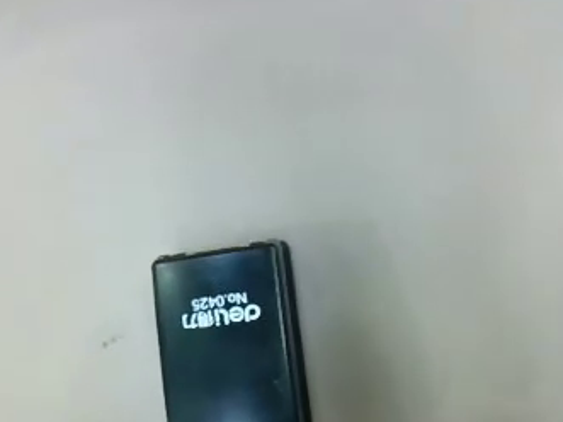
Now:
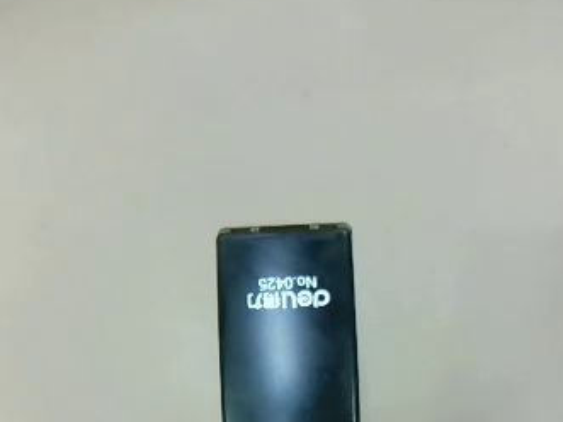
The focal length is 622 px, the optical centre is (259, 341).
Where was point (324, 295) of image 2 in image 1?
moved
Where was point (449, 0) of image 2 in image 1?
[101, 161]
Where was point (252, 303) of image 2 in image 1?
moved
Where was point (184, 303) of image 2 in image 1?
out of view
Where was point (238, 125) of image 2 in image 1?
out of view
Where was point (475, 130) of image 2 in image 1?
out of view
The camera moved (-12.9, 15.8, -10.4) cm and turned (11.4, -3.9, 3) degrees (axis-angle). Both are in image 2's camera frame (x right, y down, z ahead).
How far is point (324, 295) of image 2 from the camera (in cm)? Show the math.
Match in image 1: it moved, so can't triangulate
Depth ≈ 12.2 cm
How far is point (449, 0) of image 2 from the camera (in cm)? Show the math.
Match in image 1: (101, 161)
Lens distortion: too large to triangulate
Depth ≈ 27.1 cm
